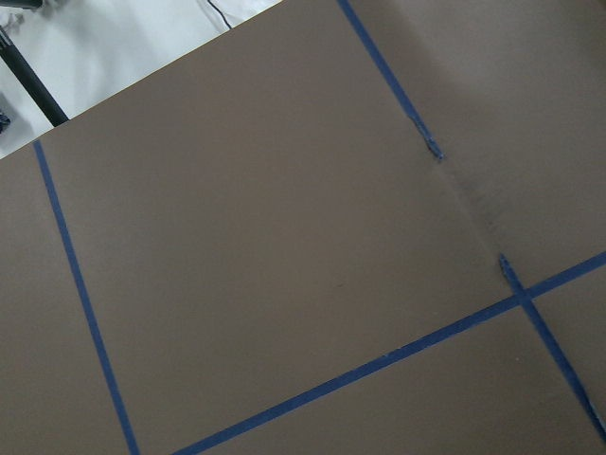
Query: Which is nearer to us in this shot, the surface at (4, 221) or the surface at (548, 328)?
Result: the surface at (548, 328)
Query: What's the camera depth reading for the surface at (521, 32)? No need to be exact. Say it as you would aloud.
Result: four hundred forty-one millimetres
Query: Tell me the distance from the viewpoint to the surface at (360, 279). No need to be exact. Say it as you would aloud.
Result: four hundred twenty-seven millimetres
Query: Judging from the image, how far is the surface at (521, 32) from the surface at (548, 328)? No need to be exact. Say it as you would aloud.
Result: two hundred ninety millimetres
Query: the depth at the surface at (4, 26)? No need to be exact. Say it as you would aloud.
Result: seven hundred sixteen millimetres
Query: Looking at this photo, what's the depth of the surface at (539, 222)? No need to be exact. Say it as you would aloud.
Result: four hundred four millimetres
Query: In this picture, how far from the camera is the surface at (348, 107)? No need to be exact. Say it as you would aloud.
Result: four hundred sixty-three millimetres
